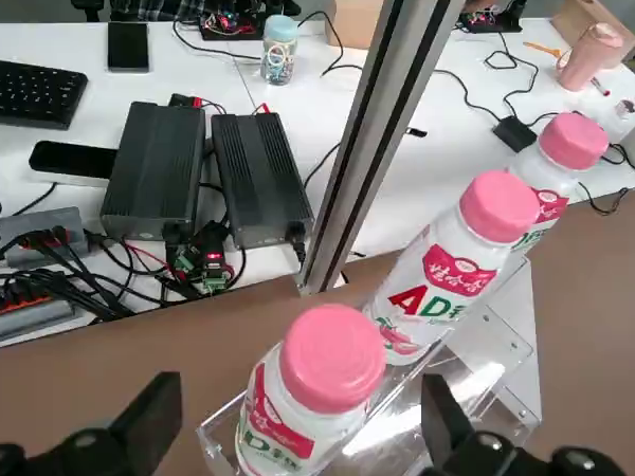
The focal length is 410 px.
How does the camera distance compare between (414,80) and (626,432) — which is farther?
(626,432)

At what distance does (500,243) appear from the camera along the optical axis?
0.227 m

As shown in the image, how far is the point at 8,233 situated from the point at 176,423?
52.8 centimetres

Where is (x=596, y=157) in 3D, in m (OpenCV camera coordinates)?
(0.185, -0.054, 0.268)

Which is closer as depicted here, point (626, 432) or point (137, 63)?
point (626, 432)

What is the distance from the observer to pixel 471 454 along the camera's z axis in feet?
0.298

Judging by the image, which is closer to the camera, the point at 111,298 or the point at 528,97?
the point at 111,298

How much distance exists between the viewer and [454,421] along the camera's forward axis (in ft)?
0.350

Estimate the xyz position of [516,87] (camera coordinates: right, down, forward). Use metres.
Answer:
(0.521, -0.394, 1.063)

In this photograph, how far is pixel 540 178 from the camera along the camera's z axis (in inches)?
11.39

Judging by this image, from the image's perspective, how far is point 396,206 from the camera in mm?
741

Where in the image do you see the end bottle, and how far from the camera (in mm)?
(314, 399), 148 mm

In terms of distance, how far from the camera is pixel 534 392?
1.654 feet

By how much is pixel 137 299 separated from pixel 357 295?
1.011 feet

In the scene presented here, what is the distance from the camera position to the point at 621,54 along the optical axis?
3.733 feet

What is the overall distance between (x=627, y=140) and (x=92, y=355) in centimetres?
118.9

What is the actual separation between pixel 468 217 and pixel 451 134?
0.730m

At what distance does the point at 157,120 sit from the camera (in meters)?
0.678
